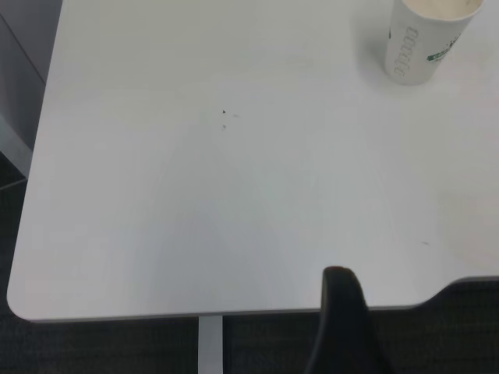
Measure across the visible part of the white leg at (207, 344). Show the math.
Actual size ≈ 6.5 cm
Endpoints: (198, 344), (222, 344)
Size in the image = 222 - 198 = 24 px
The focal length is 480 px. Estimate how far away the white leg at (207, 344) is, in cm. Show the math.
Depth = focal length · actual size / size in the image = 480 · 6.5 / 24 = 130.0 cm
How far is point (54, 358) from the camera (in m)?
1.318
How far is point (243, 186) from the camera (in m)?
0.528
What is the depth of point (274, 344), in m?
1.298
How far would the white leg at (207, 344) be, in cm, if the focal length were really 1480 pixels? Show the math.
Depth = focal length · actual size / size in the image = 1480 · 6.5 / 24 = 400.8 cm
